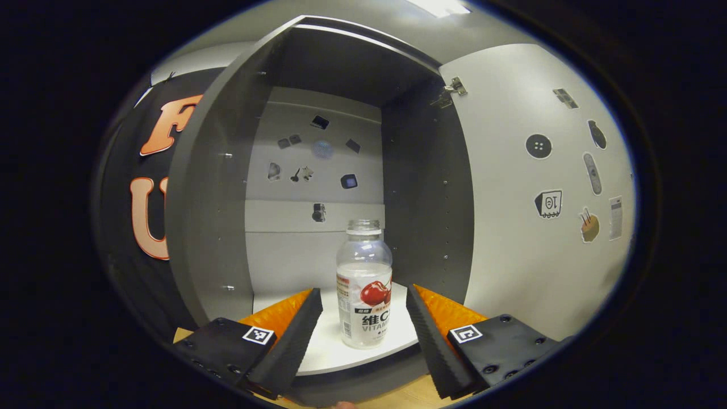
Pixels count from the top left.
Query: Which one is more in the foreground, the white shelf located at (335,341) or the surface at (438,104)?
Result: the white shelf located at (335,341)
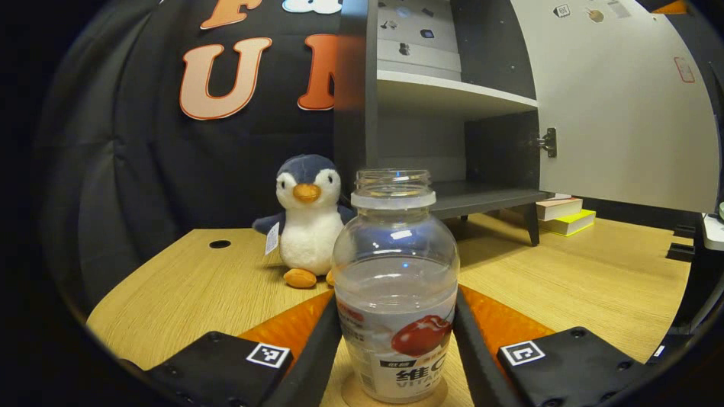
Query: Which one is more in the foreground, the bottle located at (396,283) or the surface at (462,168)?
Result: the bottle located at (396,283)
